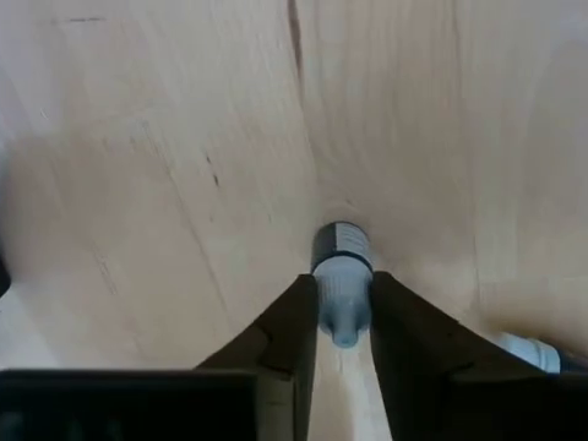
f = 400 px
### Let me know the depth of point 169,163.
It's roughly 0.134 metres from the lens.

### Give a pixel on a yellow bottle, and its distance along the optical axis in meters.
I don't see a yellow bottle.

### how far apart point 165,104 and point 55,254
About 0.080 metres, straight-line.

### Give the pixel coordinates of a tiny food coloring bottle.
342,255

